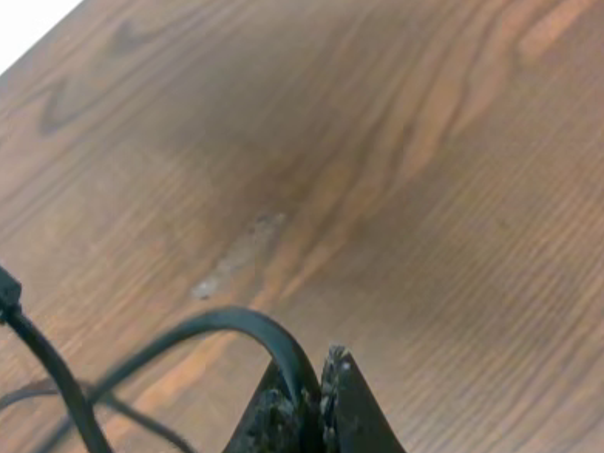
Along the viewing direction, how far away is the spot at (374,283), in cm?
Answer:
about 30.9 cm
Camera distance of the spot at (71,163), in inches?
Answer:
about 15.9 in
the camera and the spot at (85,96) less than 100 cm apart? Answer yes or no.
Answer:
yes
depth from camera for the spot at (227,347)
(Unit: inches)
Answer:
about 12.6 in
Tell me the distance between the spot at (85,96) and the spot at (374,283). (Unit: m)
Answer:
about 0.295 m
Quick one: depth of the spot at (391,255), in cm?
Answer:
about 31.2 cm
